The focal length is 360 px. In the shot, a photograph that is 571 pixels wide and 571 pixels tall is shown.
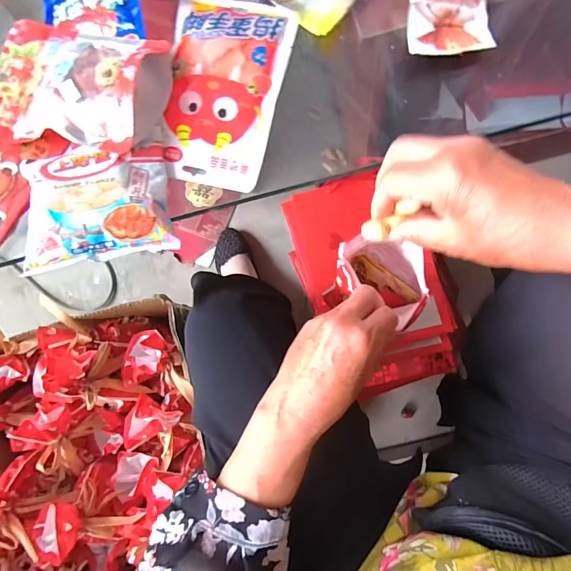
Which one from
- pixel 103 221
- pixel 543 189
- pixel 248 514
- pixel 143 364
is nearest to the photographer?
pixel 543 189

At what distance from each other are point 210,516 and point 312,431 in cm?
9.6

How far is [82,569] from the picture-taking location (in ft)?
1.608

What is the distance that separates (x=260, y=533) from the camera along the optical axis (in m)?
0.254

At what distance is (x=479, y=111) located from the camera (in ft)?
2.183

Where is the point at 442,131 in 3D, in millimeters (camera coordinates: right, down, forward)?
(321, -309, 721)

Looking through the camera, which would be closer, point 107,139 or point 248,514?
point 248,514

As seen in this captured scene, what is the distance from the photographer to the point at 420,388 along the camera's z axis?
71.0 centimetres

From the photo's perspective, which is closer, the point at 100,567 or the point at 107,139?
the point at 107,139

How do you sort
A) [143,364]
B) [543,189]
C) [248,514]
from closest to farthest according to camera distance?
[543,189] < [248,514] < [143,364]

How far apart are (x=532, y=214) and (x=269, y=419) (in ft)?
0.736

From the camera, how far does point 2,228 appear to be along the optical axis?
0.361 meters

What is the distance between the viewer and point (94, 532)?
45.7 centimetres

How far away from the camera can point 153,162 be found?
34.8 cm

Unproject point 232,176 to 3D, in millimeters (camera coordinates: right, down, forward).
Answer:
(-46, -98, 344)

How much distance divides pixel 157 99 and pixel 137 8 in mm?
92

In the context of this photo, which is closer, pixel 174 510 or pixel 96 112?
pixel 174 510

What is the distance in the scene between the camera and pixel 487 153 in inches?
7.89

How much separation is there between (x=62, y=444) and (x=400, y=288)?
1.568 ft

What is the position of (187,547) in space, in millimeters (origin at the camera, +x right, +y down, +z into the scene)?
(-68, 188, 255)

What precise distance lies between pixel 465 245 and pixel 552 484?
0.804ft

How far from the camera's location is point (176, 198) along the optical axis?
85.1 cm

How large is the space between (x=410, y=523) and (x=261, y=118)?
0.410m
